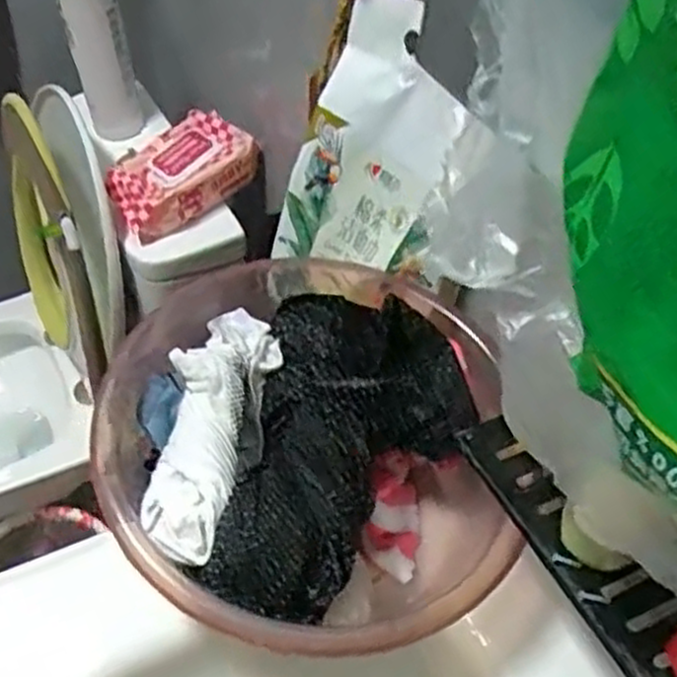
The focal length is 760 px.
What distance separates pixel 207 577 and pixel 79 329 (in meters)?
0.64

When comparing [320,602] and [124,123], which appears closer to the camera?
[320,602]

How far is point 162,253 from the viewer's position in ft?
3.05

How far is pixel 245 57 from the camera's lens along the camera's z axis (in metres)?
1.20

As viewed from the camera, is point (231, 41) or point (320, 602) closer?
point (320, 602)

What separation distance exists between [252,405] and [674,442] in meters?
0.37

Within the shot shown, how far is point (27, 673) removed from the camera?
573 millimetres

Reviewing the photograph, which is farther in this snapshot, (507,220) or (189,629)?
(189,629)

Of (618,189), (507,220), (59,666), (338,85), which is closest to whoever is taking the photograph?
(618,189)

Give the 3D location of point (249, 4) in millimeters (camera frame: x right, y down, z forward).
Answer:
(-134, -488, 1139)

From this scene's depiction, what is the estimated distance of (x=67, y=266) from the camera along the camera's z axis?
929mm

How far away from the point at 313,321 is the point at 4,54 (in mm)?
949

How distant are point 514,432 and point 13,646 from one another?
43.0 centimetres

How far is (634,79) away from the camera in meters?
0.27

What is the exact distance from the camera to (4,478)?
108.6cm

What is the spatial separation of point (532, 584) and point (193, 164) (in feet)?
2.02

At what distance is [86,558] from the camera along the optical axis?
1.984ft

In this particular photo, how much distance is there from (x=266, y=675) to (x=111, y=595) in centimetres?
14.7

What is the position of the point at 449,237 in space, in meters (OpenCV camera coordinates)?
(0.054, -0.050, 0.392)

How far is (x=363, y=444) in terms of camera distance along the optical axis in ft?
1.88

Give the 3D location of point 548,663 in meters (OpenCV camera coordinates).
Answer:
(0.166, 0.260, 0.611)

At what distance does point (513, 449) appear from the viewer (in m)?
0.56

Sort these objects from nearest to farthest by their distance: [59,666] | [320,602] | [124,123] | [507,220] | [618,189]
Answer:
[618,189] → [507,220] → [320,602] → [59,666] → [124,123]
